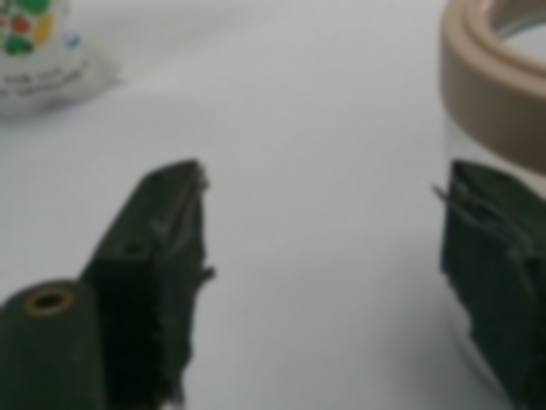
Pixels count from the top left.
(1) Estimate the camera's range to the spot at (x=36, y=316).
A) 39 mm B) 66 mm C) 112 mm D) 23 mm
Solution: B
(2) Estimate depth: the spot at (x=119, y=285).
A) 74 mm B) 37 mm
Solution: A
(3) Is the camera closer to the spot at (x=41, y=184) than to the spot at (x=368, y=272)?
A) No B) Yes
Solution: A
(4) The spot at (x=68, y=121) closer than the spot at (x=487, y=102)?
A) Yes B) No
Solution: B
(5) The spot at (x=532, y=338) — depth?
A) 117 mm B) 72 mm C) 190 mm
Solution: B
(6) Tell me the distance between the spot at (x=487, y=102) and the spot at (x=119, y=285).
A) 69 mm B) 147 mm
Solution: A
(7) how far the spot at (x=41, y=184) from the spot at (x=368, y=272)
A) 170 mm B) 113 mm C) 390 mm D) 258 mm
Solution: A
